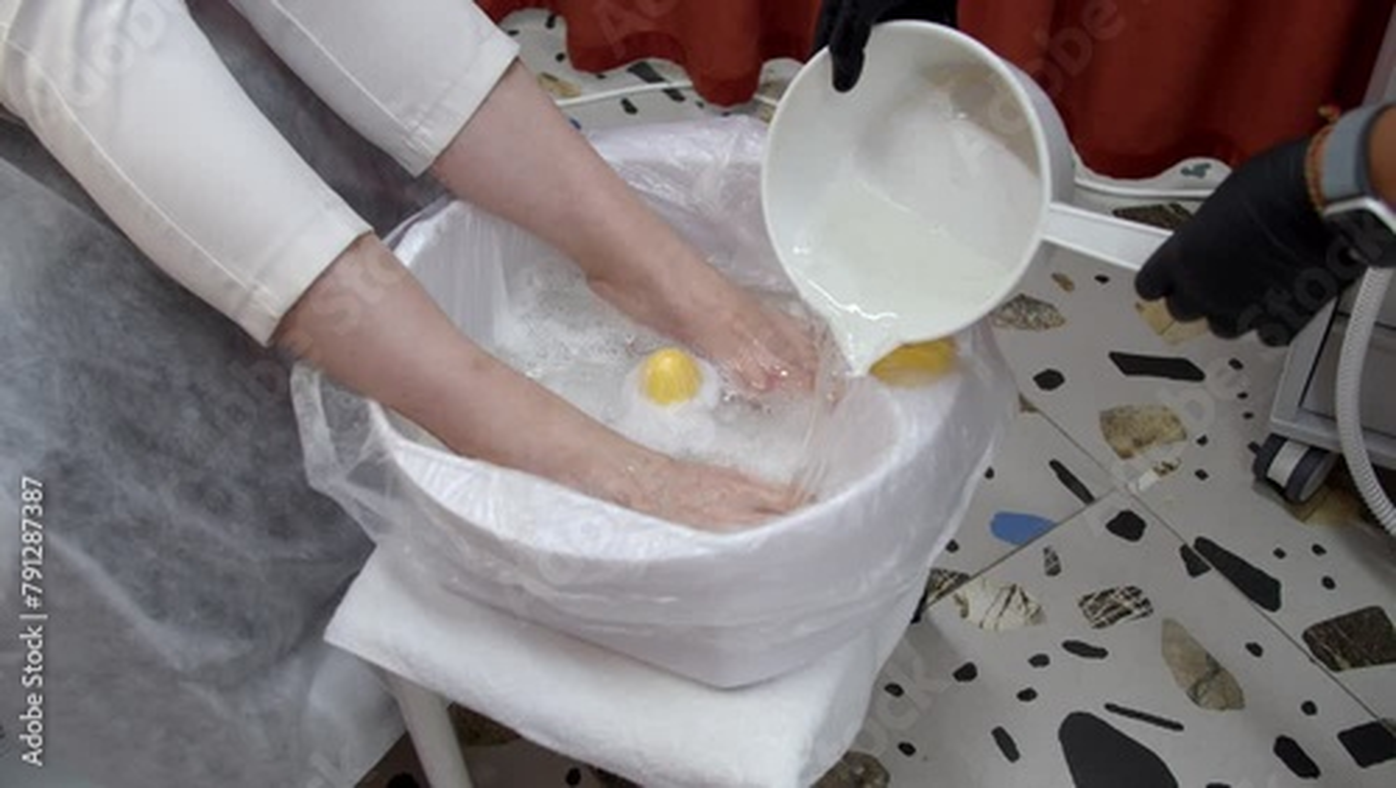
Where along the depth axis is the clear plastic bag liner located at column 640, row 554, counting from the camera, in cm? Looks like 133.1cm.
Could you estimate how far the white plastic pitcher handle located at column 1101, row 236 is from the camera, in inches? Maybe 54.4in.
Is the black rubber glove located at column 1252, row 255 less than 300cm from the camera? Yep
